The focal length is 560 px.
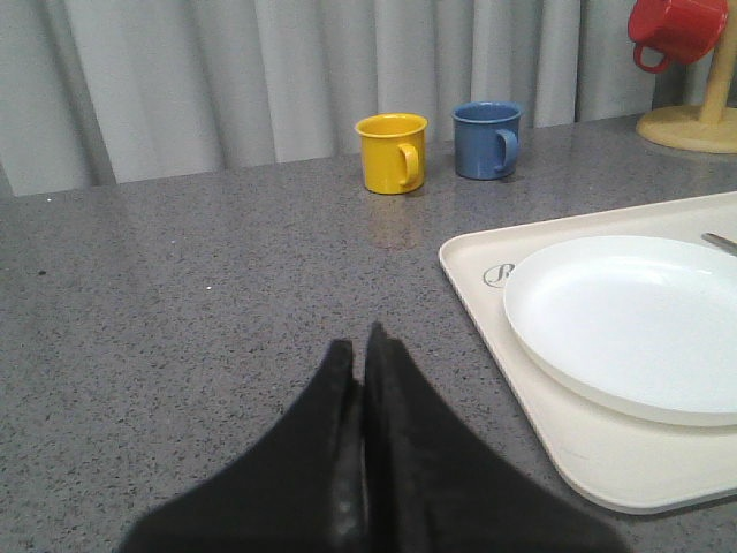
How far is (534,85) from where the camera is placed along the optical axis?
2.450ft

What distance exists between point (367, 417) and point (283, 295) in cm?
34.4

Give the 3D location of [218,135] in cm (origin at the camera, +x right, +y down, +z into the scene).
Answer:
(-18.8, -14.4, 70.6)

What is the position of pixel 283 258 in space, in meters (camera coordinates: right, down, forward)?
(-0.076, 0.007, 0.500)

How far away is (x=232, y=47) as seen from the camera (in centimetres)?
66.3

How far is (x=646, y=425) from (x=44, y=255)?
1.713 ft

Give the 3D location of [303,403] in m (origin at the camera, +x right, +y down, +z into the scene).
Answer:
(-0.011, 0.025, 0.092)

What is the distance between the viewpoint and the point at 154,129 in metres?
0.677

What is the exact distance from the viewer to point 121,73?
64.1cm

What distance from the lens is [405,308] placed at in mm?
418

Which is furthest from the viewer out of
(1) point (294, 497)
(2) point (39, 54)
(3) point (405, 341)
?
(2) point (39, 54)

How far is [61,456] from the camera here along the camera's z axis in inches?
12.59

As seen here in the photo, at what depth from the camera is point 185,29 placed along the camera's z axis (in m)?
0.636

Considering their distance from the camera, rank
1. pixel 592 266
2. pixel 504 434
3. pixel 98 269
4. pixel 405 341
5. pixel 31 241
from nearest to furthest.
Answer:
pixel 504 434 < pixel 405 341 < pixel 592 266 < pixel 98 269 < pixel 31 241

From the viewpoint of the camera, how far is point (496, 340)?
37.6cm

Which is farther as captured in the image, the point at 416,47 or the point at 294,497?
the point at 416,47

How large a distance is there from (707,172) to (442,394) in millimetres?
428

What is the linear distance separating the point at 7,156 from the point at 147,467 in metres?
0.516

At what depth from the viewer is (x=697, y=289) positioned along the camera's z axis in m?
0.402

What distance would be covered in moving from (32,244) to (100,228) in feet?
0.206

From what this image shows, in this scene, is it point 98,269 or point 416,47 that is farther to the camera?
point 416,47

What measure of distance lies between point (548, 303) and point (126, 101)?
523mm

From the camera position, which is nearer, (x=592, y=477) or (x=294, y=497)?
(x=294, y=497)
